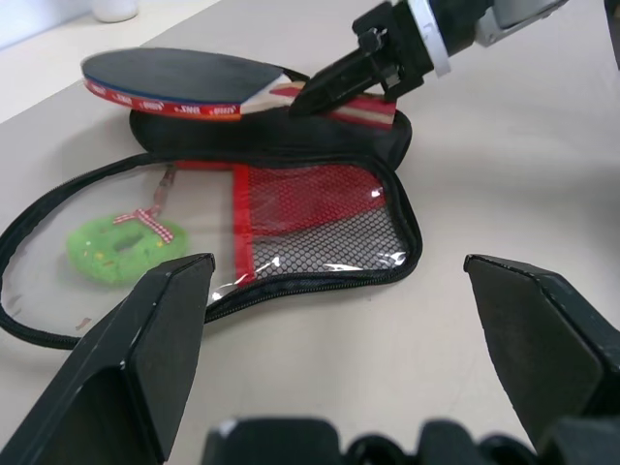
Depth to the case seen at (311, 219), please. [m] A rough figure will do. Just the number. 0.27
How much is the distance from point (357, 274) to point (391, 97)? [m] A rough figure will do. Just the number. 0.14
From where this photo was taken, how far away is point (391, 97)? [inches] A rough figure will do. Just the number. 11
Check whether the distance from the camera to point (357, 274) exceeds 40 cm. No
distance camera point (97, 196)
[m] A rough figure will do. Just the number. 0.28
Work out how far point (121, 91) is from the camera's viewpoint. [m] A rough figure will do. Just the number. 0.26
